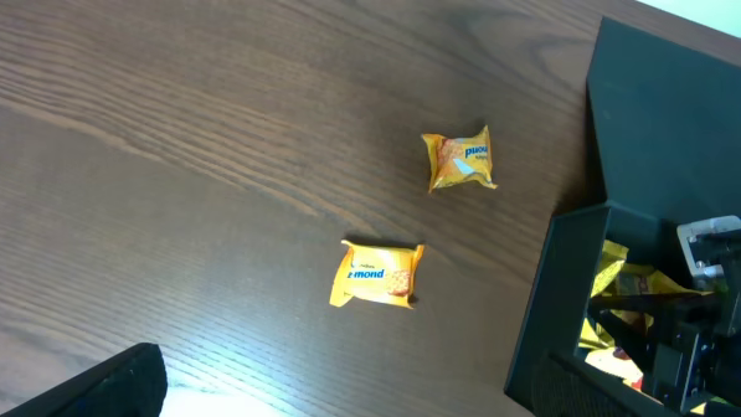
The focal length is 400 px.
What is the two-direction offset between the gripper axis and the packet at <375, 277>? Right: 2.6 cm, then down: 13.1 cm.
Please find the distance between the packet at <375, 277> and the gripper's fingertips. About 27.0 cm.
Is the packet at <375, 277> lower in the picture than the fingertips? No.
